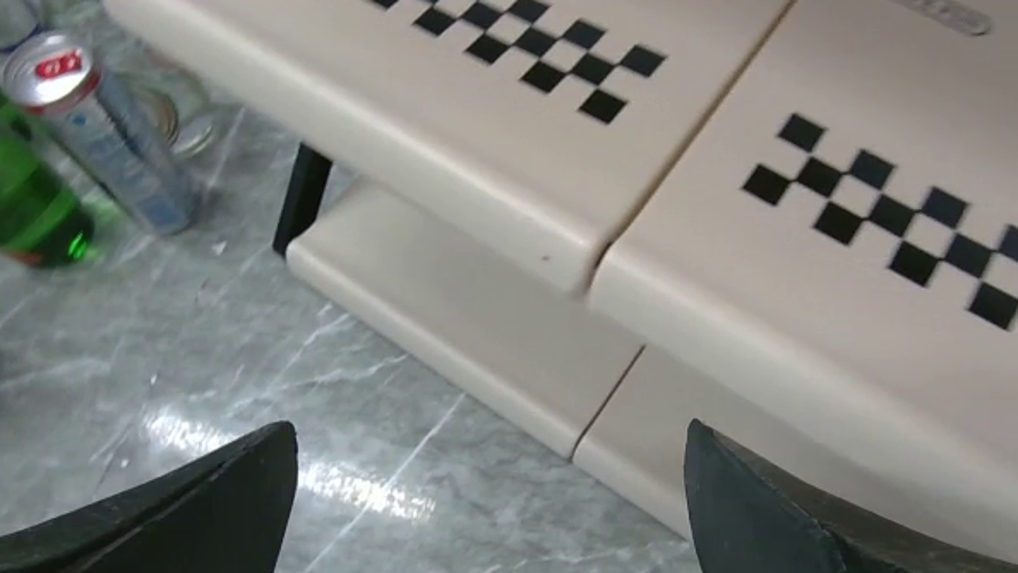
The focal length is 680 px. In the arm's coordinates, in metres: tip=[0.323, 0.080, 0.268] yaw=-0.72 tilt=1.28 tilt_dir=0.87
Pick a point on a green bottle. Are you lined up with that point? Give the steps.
Green bottle: at (7, 196)
Going straight down, the gripper lands at: (530, 567)
Offset right in the picture ≈ -0.321 m
Offset up in the picture ≈ 0.213 m
Picture right, in the arm's axes = (cos(yaw), sin(yaw)) = (cos(-0.72), sin(-0.72)) = (0.752, -0.659)
Picture up, in the arm's axes = (-sin(yaw), cos(yaw)) = (0.659, 0.752)
Move = offset right · picture right + offset up · picture up = -0.321 · (0.752, -0.659) + 0.213 · (0.659, 0.752) = (-0.101, 0.372) m
Goal = tip + move = (0.323, 0.080) + (-0.101, 0.372) = (0.222, 0.452) m
Distance to move = √((-0.101)² + 0.372²) = 0.385 m
Lined up (within 0.02 m)? 0.385 ≥ 0.02, so no
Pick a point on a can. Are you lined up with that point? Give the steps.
Can: at (53, 78)
Going straight down, the gripper lands at: (530, 567)
Offset right in the picture ≈ -0.257 m
Offset up in the picture ≈ 0.245 m
Picture right, in the arm's axes = (cos(yaw), sin(yaw)) = (cos(-0.72), sin(-0.72)) = (0.752, -0.659)
Picture up, in the arm's axes = (-sin(yaw), cos(yaw)) = (0.659, 0.752)
Move = offset right · picture right + offset up · picture up = -0.257 · (0.752, -0.659) + 0.245 · (0.659, 0.752) = (-0.032, 0.354) m
Goal = tip + move = (0.323, 0.080) + (-0.032, 0.354) = (0.291, 0.434) m
Distance to move = √((-0.032)² + 0.354²) = 0.355 m
Lined up (within 0.02 m)? 0.355 ≥ 0.02, so no
